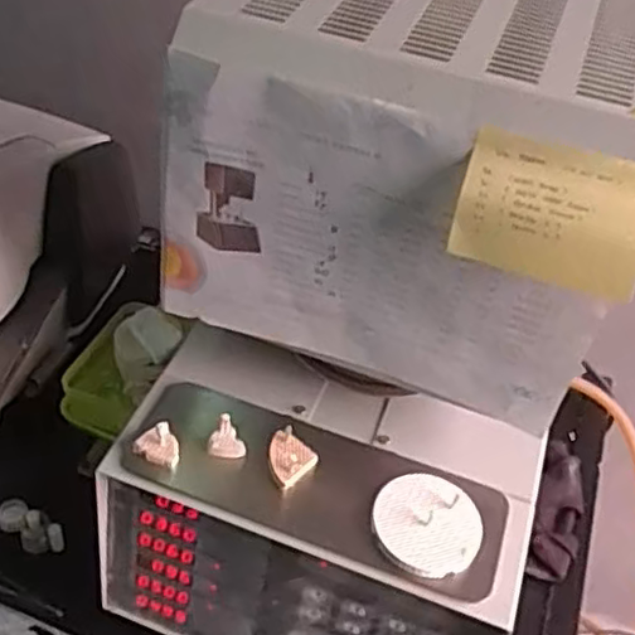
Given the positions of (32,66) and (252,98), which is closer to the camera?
(252,98)

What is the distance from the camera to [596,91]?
446 mm

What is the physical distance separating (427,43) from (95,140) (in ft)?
1.688

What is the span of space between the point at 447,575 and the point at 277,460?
0.146 metres

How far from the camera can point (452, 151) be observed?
1.460 feet

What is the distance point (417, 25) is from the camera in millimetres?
482

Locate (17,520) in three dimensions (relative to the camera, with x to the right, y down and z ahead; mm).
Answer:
(-302, 204, 791)

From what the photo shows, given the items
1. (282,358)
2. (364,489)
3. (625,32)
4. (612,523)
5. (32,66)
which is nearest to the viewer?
(625,32)

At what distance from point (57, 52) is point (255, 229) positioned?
21.29 inches

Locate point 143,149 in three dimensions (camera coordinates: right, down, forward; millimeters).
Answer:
(-253, -243, 1146)

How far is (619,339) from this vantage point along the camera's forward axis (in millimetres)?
1100

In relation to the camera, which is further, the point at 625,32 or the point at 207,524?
the point at 207,524

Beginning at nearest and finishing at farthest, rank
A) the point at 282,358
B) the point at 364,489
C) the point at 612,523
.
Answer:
the point at 364,489 < the point at 282,358 < the point at 612,523

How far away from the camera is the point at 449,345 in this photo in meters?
0.539

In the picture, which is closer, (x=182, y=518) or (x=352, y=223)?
(x=352, y=223)

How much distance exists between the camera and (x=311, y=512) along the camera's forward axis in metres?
0.598

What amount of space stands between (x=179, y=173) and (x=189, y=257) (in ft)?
0.226

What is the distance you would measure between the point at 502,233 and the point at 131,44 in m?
0.592

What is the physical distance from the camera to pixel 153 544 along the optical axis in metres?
0.659

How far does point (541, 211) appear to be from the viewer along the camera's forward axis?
438 mm

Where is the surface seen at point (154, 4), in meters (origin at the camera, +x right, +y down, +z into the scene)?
(-0.169, -0.324, 0.821)

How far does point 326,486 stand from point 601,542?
1028 millimetres

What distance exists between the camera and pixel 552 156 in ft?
1.419
